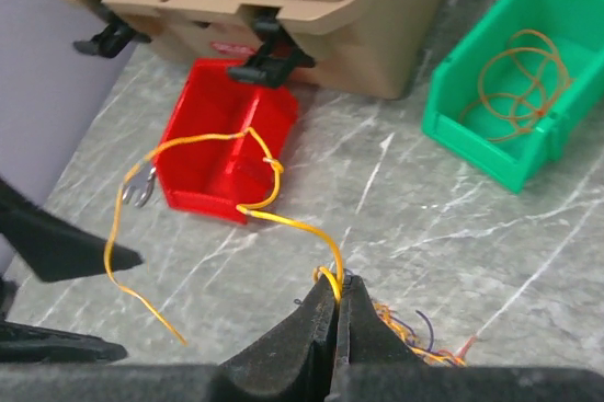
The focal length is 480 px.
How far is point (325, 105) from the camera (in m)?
0.580
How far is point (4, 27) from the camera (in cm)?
65.2
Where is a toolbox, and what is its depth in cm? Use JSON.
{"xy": [342, 43], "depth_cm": 44.4}
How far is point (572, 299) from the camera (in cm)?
40.4
